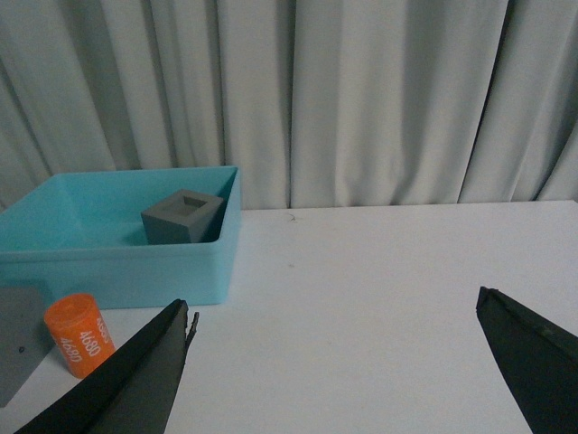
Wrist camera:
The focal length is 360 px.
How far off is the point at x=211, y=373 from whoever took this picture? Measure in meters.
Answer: Roughly 0.387 m
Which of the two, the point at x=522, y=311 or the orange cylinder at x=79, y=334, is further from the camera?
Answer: The orange cylinder at x=79, y=334
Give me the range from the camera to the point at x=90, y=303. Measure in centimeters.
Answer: Roughly 36.5 cm
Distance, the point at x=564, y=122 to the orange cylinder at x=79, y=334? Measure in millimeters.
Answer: Roughly 781 mm
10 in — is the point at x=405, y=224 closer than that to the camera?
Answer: No
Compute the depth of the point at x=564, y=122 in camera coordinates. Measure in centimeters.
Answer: Roughly 61.3 cm
